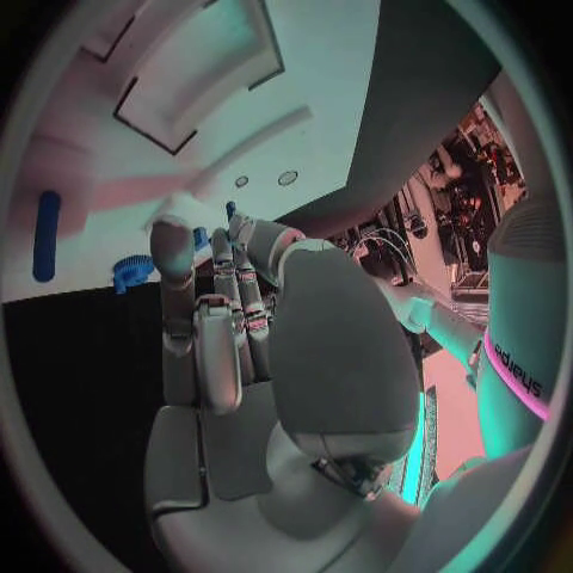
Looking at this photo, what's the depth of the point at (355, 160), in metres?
0.18 m from the camera.
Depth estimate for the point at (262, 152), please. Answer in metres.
0.12 m.
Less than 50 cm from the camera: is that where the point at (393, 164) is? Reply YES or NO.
YES.
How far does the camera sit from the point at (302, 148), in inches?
About 5 in.
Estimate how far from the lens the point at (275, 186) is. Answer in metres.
It's roughly 0.17 m from the lens.
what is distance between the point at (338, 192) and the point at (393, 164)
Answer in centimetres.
approx 11 cm
